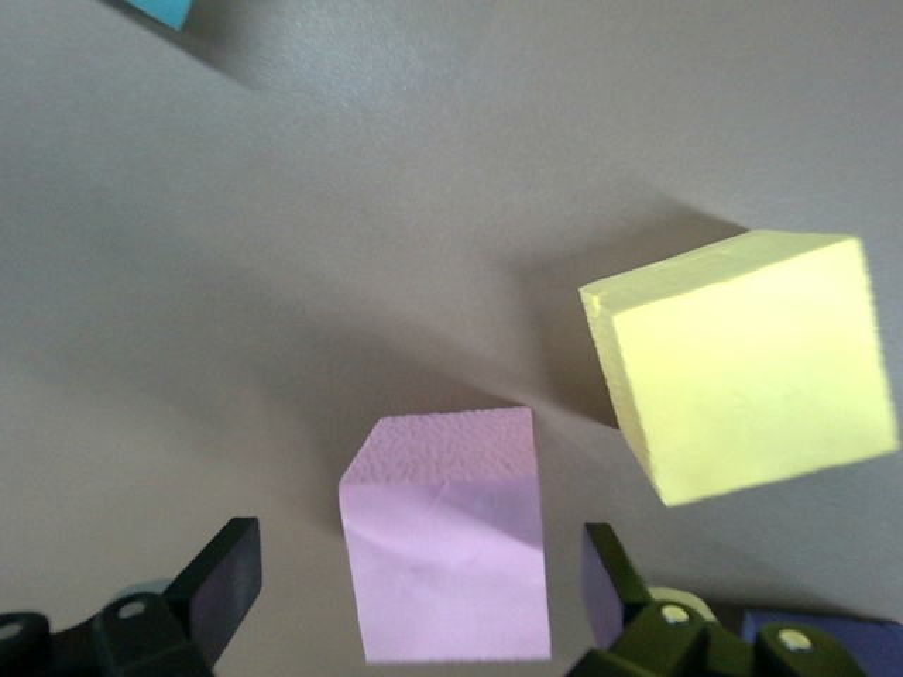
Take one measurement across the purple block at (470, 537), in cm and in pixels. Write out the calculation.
Real span ≈ 5.7 cm
Endpoints: (347, 547), (540, 532)
Span in the image = √((540 - 347)² + (547 - 532)²) = 194 px
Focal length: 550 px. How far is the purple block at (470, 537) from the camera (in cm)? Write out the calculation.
Depth = focal length × real span / span in the image = 550 × 5.7 / 194 = 16.2 cm
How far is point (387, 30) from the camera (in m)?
0.19
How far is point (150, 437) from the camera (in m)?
0.23
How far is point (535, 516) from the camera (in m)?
0.16
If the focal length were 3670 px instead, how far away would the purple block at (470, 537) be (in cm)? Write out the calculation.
Depth = focal length × real span / span in the image = 3670 × 5.7 / 194 = 107.8 cm
